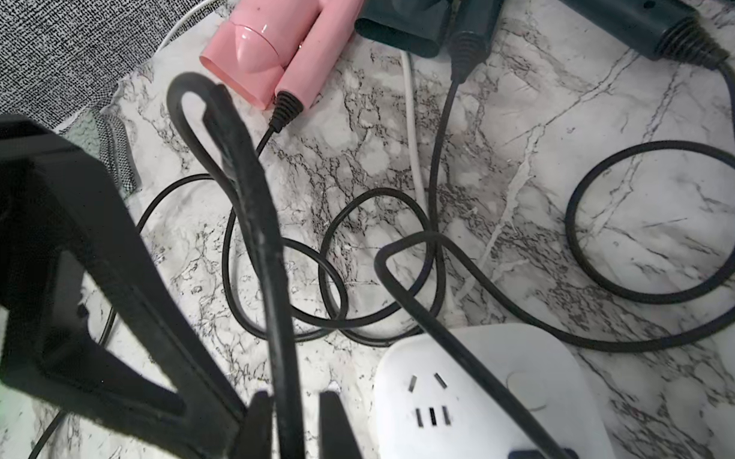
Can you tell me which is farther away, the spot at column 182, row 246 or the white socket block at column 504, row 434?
the spot at column 182, row 246

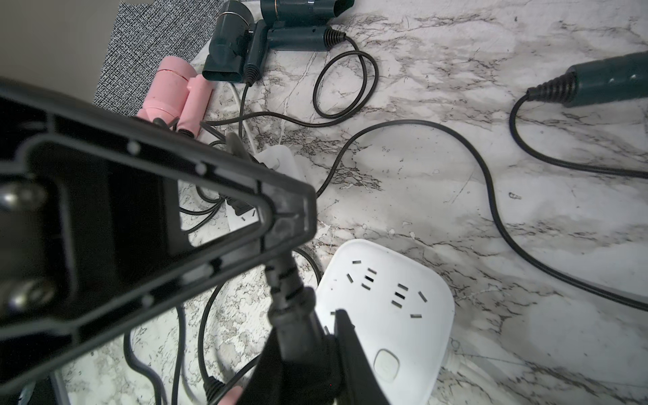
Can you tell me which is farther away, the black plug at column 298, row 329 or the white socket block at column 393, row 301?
the white socket block

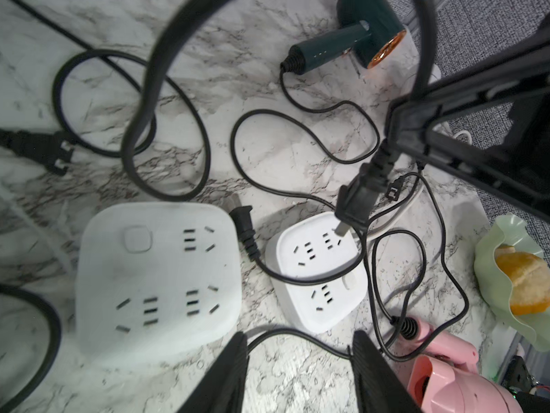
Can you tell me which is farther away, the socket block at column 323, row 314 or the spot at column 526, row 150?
the socket block at column 323, row 314

